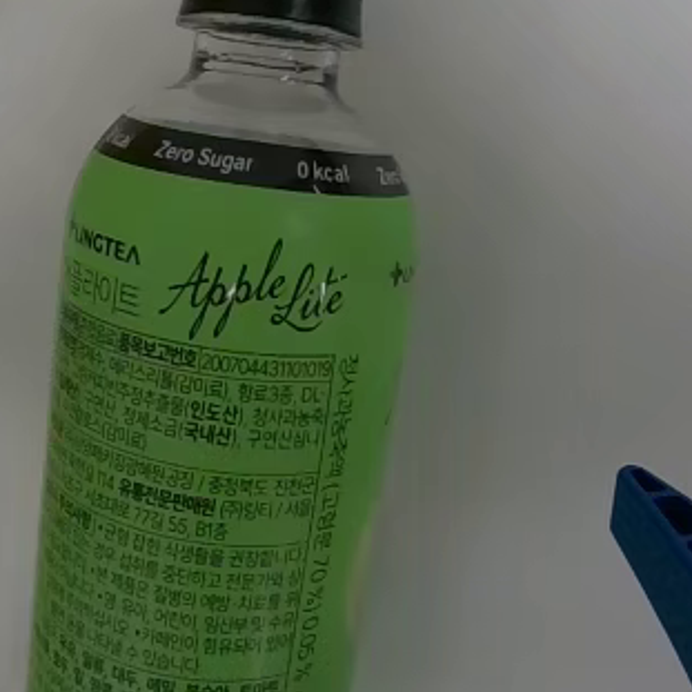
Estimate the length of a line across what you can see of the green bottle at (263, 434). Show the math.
Real span ≈ 5.7 cm
Edge pixels: (52, 415), (384, 446)
Span in the image = √((384 - 52)² + (446 - 415)²) = 333 px
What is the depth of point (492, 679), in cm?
19.6
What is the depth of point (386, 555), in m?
0.197
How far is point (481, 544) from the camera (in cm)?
19.3
